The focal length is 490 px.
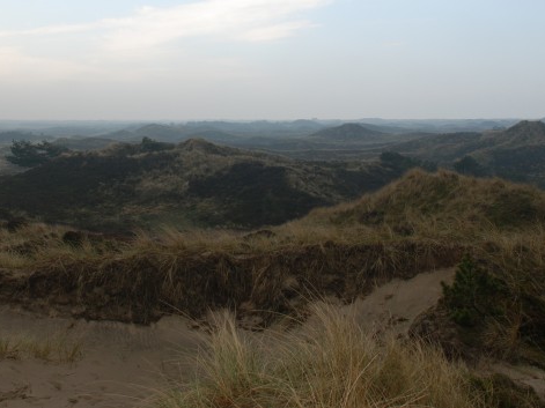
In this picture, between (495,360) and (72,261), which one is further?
(72,261)

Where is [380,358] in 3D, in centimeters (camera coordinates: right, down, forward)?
(80, 116, 370)

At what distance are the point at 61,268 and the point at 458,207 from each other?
14685mm

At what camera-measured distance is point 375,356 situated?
349cm

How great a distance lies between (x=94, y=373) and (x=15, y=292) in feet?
8.32

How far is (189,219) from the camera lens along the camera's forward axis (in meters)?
33.9

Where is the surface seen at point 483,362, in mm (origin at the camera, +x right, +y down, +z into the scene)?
(2046, 1544, 4855)

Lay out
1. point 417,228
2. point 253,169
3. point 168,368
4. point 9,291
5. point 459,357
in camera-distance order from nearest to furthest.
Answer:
point 459,357, point 168,368, point 9,291, point 417,228, point 253,169

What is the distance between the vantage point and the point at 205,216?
34325mm

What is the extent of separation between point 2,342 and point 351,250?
16.4 feet

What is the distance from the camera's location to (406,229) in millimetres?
11624

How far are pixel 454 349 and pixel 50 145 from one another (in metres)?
70.2

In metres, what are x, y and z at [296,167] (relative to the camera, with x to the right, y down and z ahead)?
(2.42, -3.74, 49.80)

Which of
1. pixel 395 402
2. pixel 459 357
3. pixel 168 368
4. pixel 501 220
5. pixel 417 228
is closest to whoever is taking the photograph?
pixel 395 402

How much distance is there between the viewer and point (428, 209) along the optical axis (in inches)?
754

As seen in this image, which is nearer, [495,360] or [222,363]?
[222,363]

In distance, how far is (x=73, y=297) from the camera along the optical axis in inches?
278

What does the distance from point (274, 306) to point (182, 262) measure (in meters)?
1.55

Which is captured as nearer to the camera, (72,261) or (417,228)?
(72,261)

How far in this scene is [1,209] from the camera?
3217cm

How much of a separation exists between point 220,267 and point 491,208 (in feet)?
42.4

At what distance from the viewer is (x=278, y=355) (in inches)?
176

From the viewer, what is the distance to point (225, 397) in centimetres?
341
